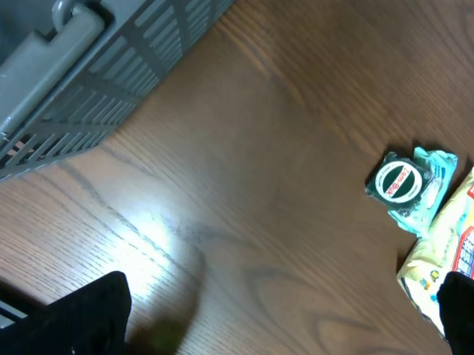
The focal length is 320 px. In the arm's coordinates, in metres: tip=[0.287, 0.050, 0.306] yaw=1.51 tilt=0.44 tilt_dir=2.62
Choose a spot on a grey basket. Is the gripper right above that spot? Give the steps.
Grey basket: at (45, 75)
Spot straight below the gripper: (228, 188)
Error right in the picture: about -0.080 m
Error up in the picture: about 0.069 m
Picture right, in the arm's axes = (cos(yaw), sin(yaw)) = (cos(1.51), sin(1.51)) = (0.061, 0.998)
Picture up, in the arm's axes = (-sin(yaw), cos(yaw)) = (-0.998, 0.061)
Move = error right * picture right + error up * picture up = -0.080 * (0.061, 0.998) + 0.069 * (-0.998, 0.061) = (-0.074, -0.076) m
Goal = tip + move = (0.287, 0.050) + (-0.074, -0.076) = (0.213, -0.026) m
Distance to move = sqrt((-0.074)^2 + (-0.076)^2) = 0.106 m
Lined up (within 0.02 m)? 0.106 >= 0.02, so no
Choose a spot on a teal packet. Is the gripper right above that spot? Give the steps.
Teal packet: at (435, 161)
Spot straight below the gripper: (228, 188)
Error right in the picture: about 0.267 m
Error up in the picture: about 0.036 m
Picture right, in the arm's axes = (cos(yaw), sin(yaw)) = (cos(1.51), sin(1.51)) = (0.061, 0.998)
Picture up, in the arm's axes = (-sin(yaw), cos(yaw)) = (-0.998, 0.061)
Move = error right * picture right + error up * picture up = 0.267 * (0.061, 0.998) + 0.036 * (-0.998, 0.061) = (-0.020, 0.269) m
Goal = tip + move = (0.287, 0.050) + (-0.020, 0.269) = (0.267, 0.319) m
Distance to move = sqrt((-0.020)^2 + 0.269^2) = 0.270 m
Lined up (within 0.02 m)? 0.270 >= 0.02, so no
